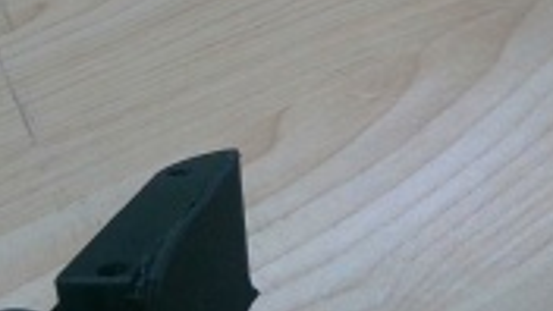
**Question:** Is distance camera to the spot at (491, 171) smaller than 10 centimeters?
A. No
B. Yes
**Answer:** A

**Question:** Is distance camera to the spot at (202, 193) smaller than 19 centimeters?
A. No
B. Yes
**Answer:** B

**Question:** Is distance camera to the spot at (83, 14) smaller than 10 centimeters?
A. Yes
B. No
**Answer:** B

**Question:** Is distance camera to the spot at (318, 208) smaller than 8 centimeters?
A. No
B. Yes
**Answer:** A

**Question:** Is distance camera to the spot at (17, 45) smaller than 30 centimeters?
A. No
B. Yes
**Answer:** B

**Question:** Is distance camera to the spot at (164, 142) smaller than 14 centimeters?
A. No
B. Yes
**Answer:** A

